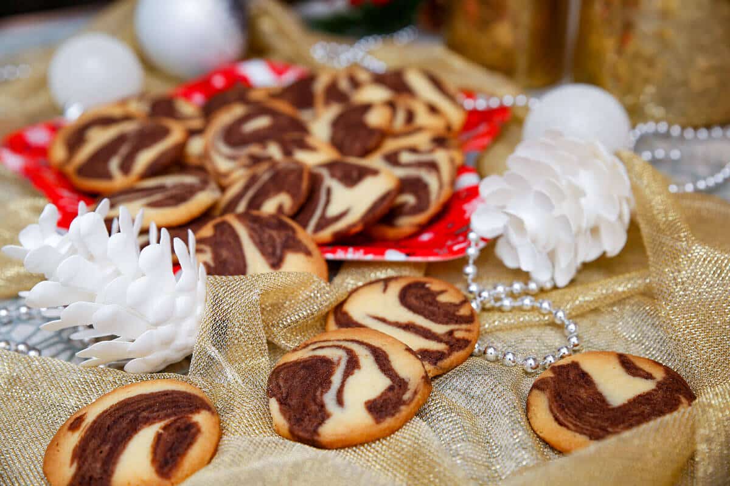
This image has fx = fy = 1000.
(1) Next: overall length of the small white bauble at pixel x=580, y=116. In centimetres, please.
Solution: 5.2 cm
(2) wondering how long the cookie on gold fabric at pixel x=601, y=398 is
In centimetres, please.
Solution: 6.2 cm
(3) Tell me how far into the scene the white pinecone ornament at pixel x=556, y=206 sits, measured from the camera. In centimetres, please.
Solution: 44.1 cm
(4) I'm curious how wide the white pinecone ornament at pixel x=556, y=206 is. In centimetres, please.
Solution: 6.1 cm
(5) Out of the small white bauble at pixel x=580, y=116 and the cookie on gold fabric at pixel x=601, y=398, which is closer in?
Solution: The cookie on gold fabric
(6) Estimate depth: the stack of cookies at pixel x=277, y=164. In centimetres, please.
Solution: 50.7 cm
